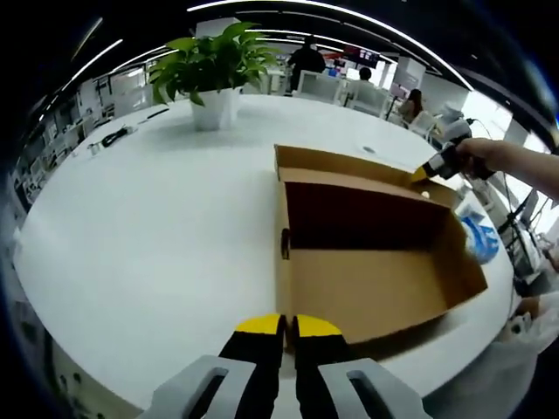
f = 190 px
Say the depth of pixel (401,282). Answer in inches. The depth is 8.4 inches.
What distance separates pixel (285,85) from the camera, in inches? Depth: 87.6 inches.
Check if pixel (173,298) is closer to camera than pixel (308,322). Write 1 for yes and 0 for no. 0
